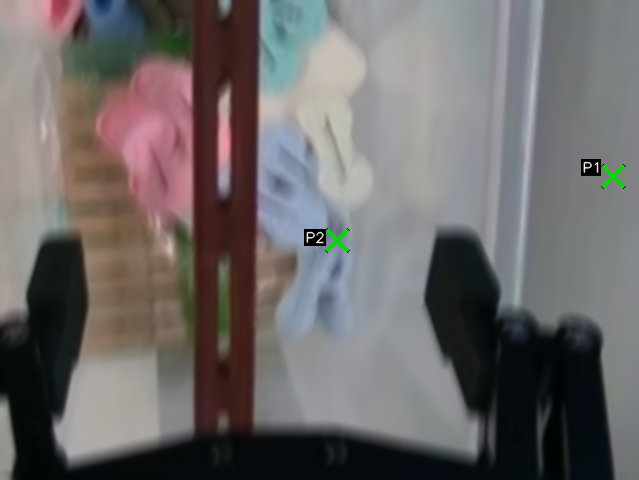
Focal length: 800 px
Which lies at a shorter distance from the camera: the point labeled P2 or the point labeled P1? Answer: point labeled P2
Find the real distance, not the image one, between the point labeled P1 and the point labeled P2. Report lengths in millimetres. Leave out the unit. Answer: 895
